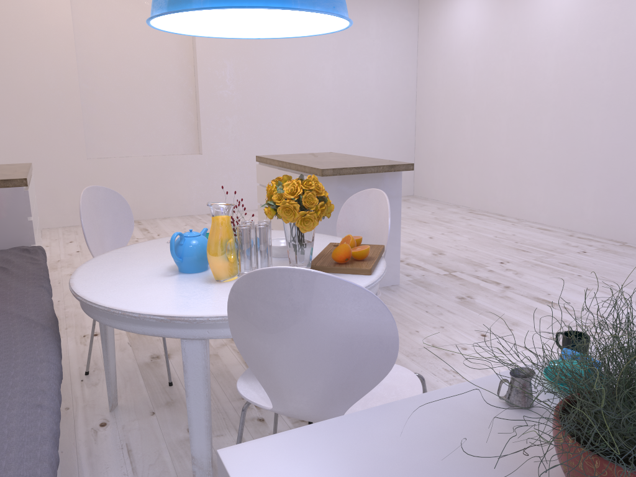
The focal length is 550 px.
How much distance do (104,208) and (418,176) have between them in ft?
18.0

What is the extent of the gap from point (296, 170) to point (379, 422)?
8.81 ft

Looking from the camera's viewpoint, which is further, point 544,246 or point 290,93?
point 290,93

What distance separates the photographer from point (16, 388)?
1.44 metres

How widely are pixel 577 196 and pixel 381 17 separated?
11.1 ft

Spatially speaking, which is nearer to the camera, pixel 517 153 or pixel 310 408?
pixel 310 408

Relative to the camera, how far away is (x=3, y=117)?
17.8 ft

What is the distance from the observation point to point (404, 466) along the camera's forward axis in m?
0.89

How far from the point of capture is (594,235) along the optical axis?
5175 mm

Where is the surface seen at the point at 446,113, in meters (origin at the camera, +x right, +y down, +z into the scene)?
(1.61, -1.57, 6.90)

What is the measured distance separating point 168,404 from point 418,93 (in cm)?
607

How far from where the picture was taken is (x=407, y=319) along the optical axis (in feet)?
10.4

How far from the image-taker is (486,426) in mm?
996

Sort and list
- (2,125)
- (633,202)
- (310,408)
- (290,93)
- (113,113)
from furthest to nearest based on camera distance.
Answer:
(290,93), (113,113), (2,125), (633,202), (310,408)

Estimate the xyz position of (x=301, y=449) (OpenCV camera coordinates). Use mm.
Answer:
(-28, 358, 933)

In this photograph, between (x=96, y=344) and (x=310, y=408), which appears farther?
(x=96, y=344)

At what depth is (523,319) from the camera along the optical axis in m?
3.15

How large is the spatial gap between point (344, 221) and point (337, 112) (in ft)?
15.3

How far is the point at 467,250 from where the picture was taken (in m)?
4.69

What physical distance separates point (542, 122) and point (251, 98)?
3207 mm

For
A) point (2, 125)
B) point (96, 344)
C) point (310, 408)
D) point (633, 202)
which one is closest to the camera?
point (310, 408)

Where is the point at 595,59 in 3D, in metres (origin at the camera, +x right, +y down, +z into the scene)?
(2.50, -1.62, 4.97)

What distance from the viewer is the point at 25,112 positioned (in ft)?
18.0
